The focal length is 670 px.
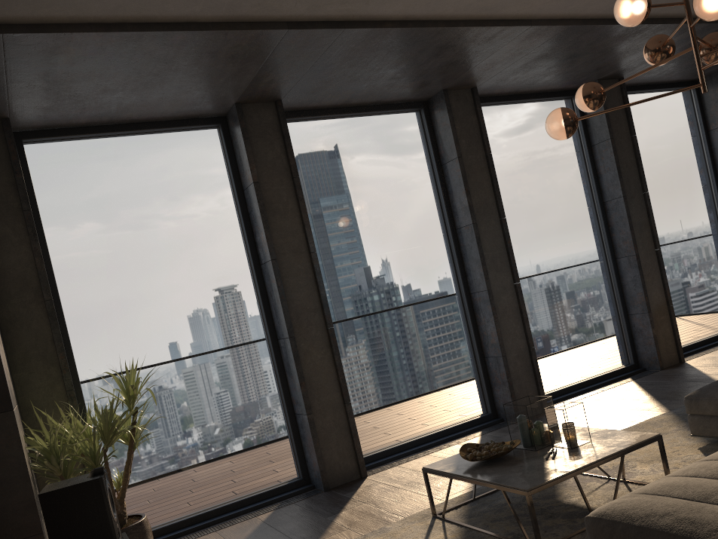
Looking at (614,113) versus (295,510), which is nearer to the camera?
(295,510)

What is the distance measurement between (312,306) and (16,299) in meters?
2.04

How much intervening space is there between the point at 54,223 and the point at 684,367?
19.2ft

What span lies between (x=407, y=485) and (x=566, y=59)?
3.88 metres

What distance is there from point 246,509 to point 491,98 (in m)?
4.37

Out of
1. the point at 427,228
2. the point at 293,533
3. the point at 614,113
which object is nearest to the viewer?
the point at 293,533

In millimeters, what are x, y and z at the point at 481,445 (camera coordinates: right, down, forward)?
(716, 1032, 3830)

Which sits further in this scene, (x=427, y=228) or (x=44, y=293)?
(x=427, y=228)

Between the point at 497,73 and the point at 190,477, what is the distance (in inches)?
165

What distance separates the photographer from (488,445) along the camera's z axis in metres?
3.82

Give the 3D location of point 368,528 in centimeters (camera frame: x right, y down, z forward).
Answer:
(5, 156, 389)

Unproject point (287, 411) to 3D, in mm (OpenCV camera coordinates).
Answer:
(-564, 1121, 5170)

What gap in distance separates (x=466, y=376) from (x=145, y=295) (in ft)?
9.51

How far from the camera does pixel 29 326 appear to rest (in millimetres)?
4269

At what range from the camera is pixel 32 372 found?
423 cm

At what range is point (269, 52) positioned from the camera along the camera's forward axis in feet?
14.2

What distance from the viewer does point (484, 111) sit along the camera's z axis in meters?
6.54

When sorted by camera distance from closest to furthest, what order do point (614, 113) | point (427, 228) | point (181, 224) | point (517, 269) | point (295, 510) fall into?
1. point (295, 510)
2. point (181, 224)
3. point (427, 228)
4. point (517, 269)
5. point (614, 113)

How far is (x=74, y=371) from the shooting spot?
14.9ft

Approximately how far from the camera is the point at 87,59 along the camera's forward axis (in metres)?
3.84

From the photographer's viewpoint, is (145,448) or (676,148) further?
(676,148)

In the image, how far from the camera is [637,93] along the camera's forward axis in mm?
7544

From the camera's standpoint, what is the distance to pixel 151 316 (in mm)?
4873
